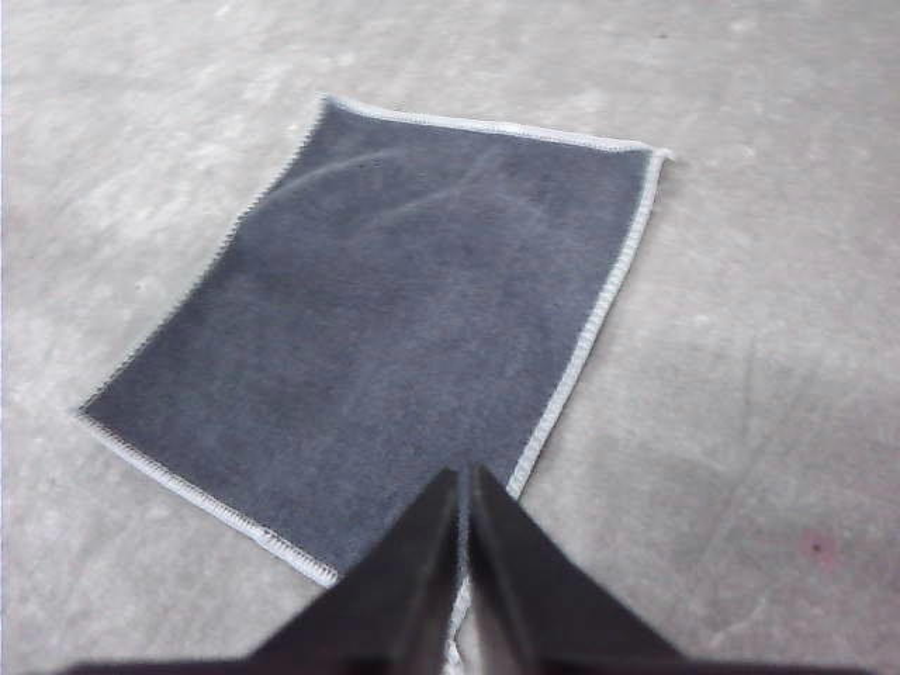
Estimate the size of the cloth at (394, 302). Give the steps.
Actual span ≈ 25.0 cm
Edge pixels: (247, 535), (508, 124)
Apparent span = √((508 − 247)² + (535 − 124)²) = 487 px
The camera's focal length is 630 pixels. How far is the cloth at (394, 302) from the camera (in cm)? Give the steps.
Depth = focal length × actual span ÷ apparent span = 630 × 25.0 ÷ 487 = 32.3 cm
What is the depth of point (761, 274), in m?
0.26
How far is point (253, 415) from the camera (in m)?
0.30
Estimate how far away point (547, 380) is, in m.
0.27
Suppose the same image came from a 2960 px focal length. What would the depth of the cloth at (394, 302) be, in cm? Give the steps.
Depth = focal length × actual span ÷ apparent span = 2960 × 25.0 ÷ 487 = 152.0 cm
